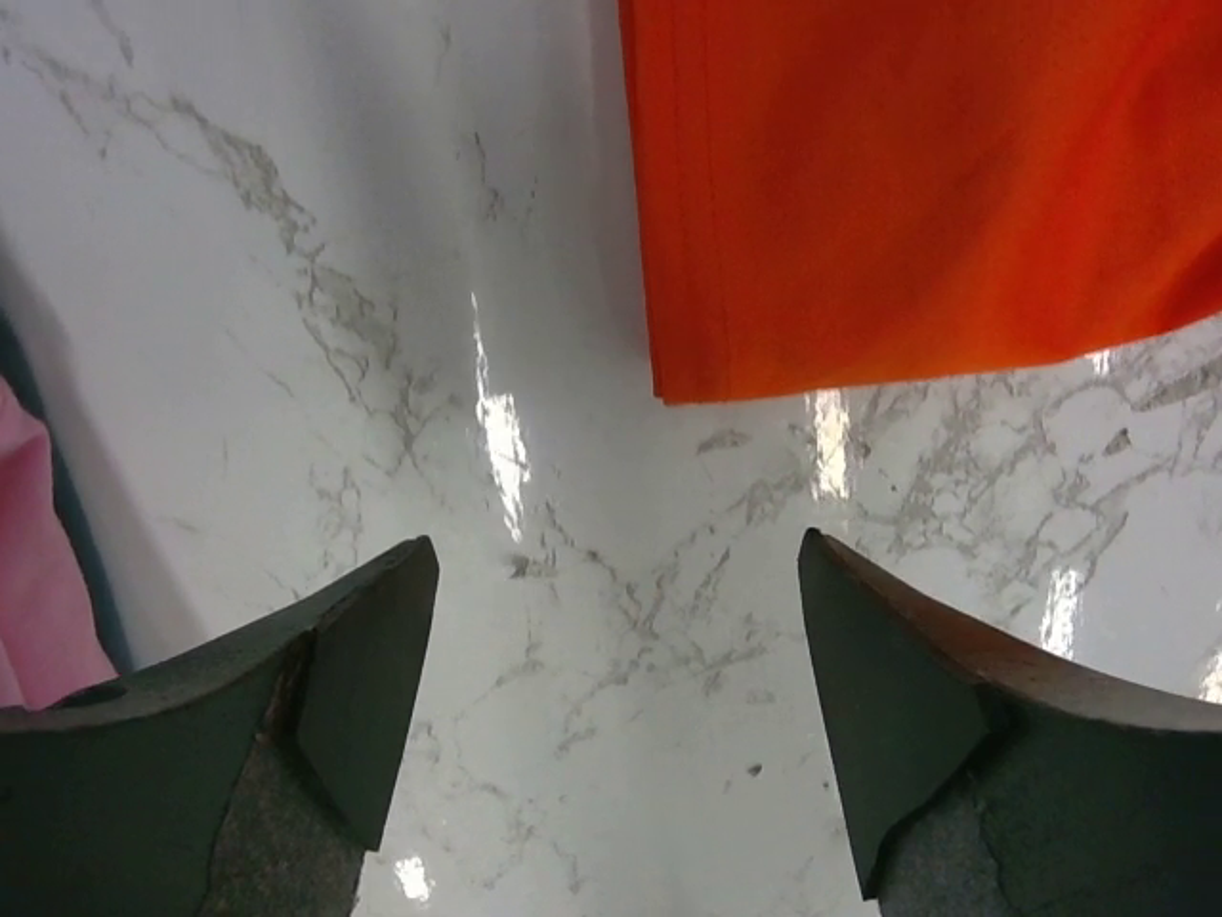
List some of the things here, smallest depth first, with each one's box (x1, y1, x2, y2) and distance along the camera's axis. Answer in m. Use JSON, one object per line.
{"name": "orange cloth", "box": [621, 0, 1222, 403], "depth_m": 0.145}
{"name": "pink cloth", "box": [0, 378, 115, 709], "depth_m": 0.173}

